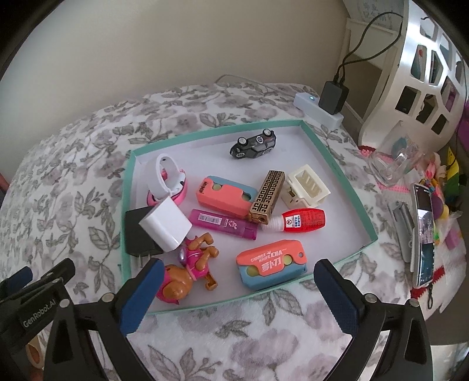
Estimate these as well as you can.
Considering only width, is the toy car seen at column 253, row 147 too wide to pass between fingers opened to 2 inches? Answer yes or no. No
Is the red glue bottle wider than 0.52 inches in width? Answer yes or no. Yes
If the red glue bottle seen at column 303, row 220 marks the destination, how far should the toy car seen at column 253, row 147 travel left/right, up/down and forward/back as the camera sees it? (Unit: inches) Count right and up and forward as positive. 2.1, -3.8, -2.0
